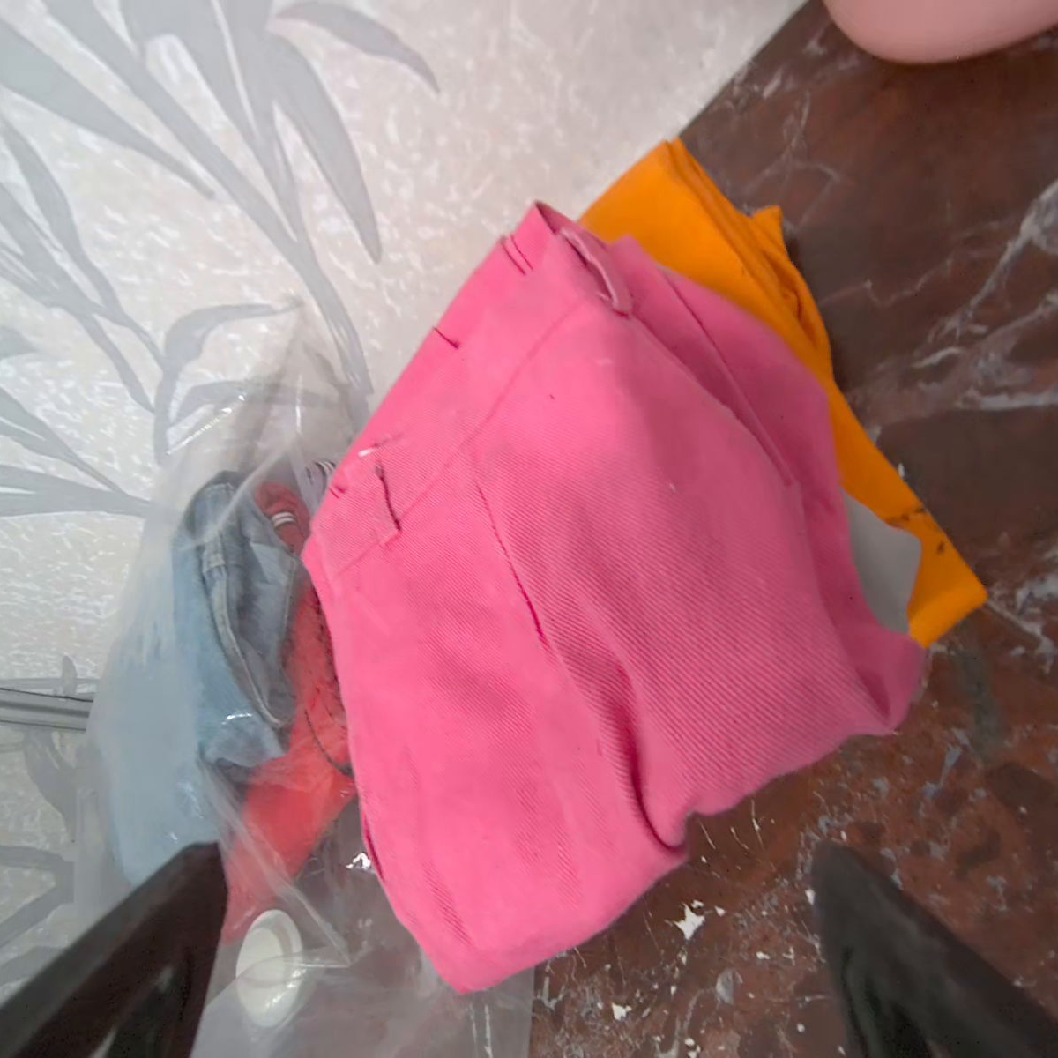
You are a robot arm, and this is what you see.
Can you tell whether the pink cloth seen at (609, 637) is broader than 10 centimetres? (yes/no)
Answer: yes
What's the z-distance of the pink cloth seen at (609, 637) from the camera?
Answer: About 7.0 inches from the camera.
